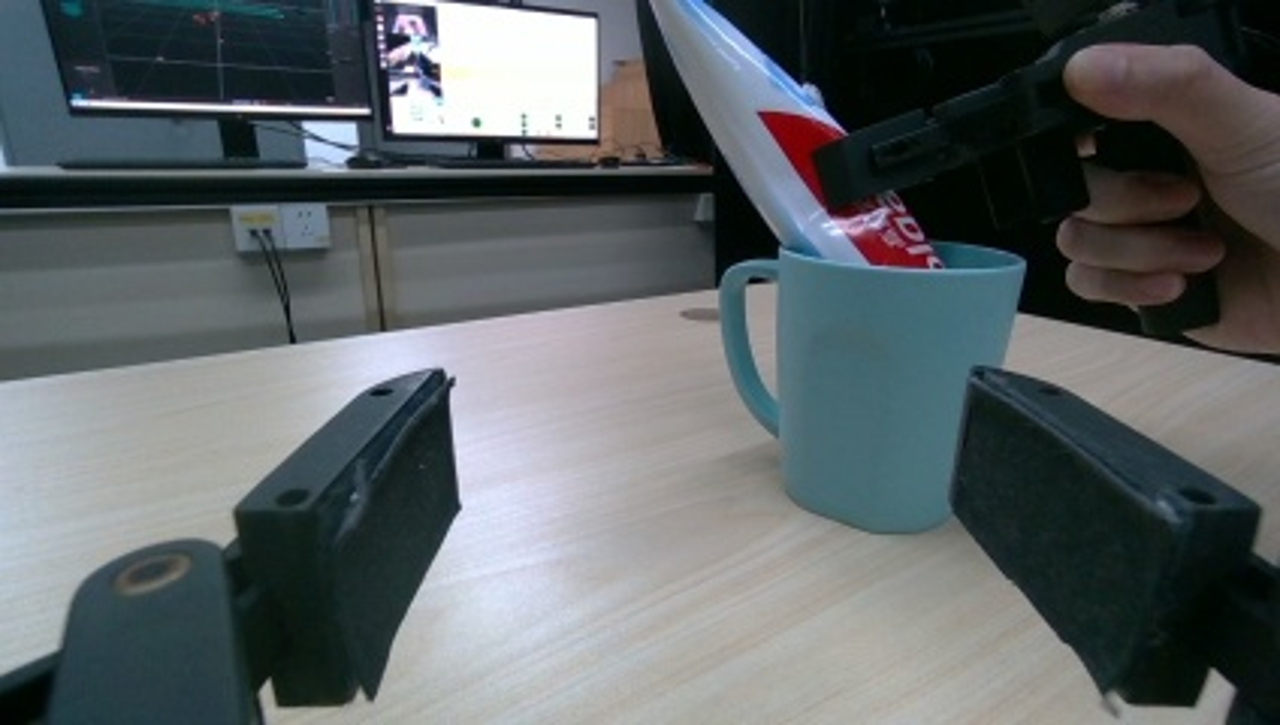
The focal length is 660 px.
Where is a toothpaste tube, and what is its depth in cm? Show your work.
Position in the image: (771, 125)
Edges: (741, 177), (825, 108)
Size in pixels = √((825 − 741)² + (177 − 108)²) = 109 px
Physical size ≈ 4.0 cm
Depth = focal length × physical size / size in pixels = 660 × 4.0 / 109 = 24.2 cm
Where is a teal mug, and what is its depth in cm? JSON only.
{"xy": [886, 327], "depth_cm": 21.6}
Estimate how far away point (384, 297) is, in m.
1.465
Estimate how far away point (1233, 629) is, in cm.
6.0
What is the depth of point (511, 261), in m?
1.614
